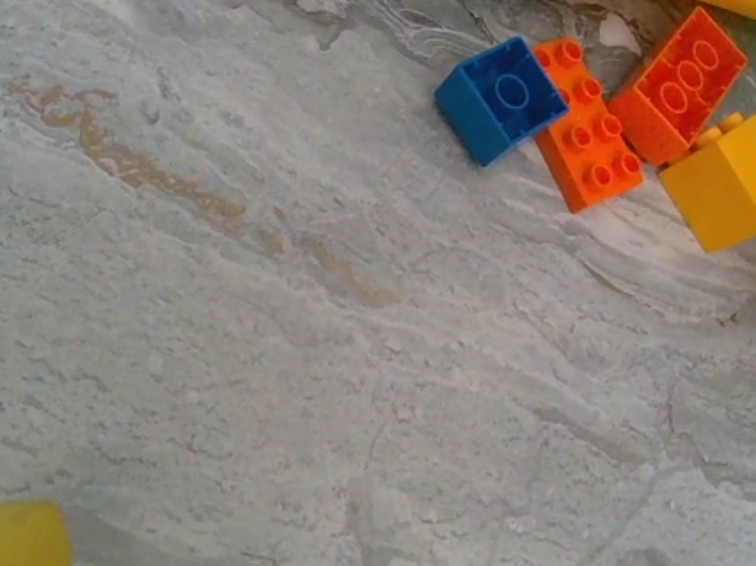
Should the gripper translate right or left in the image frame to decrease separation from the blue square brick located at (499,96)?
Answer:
Right.
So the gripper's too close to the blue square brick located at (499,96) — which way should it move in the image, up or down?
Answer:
Down.
